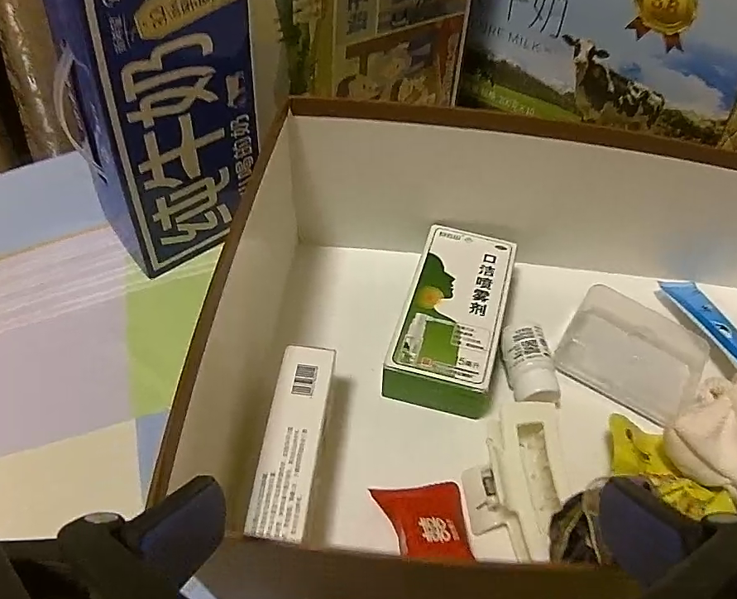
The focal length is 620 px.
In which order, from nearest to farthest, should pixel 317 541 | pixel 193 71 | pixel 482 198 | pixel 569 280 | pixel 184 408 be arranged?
pixel 184 408
pixel 317 541
pixel 193 71
pixel 482 198
pixel 569 280

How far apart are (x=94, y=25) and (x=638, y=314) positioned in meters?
0.366

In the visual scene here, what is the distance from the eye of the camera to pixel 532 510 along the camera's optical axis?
11.37 inches

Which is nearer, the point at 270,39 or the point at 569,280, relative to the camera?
the point at 270,39

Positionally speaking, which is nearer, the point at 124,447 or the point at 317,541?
the point at 317,541

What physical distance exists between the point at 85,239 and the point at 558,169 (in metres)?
0.332

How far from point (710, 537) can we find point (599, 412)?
0.262 metres

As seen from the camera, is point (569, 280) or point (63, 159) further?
point (63, 159)

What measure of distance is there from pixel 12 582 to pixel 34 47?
142.2 cm

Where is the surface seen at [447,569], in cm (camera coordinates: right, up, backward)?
(2.3, -8.1, -17.2)

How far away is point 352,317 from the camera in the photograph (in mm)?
380

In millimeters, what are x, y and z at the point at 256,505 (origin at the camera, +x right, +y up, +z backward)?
(-50, -90, -259)

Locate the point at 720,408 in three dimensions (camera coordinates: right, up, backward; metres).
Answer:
(0.184, -0.056, -0.282)

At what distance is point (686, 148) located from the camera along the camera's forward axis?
32.1 cm

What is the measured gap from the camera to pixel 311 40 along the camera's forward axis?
1.164 ft

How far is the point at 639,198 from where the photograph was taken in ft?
1.163

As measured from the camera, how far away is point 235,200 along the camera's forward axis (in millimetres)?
404

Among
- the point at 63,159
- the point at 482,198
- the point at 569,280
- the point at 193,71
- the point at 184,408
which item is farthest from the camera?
the point at 63,159

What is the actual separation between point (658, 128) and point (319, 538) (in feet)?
1.222

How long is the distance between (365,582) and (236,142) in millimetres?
274

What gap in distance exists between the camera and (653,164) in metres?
0.332

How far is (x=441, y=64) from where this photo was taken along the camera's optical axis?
446mm

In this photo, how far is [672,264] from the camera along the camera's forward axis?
39.2cm
